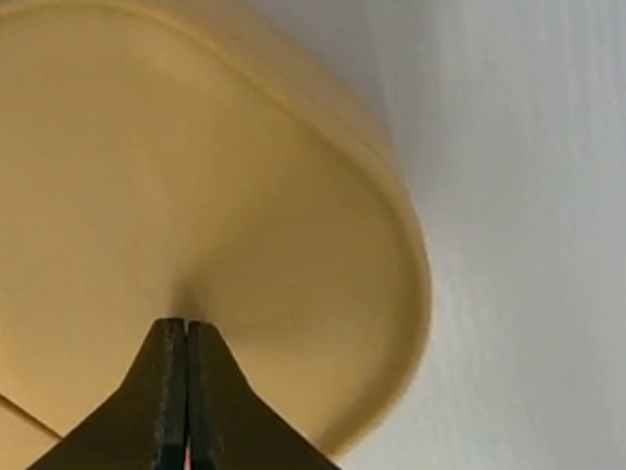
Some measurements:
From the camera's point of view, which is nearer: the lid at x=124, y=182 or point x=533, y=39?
the lid at x=124, y=182
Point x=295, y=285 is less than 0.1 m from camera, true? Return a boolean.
false
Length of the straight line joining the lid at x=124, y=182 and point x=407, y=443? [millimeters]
around 114 mm
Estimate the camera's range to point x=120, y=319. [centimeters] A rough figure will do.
around 15 cm
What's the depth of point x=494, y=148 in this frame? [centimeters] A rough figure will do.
around 18 cm
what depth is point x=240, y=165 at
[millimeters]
around 135 mm
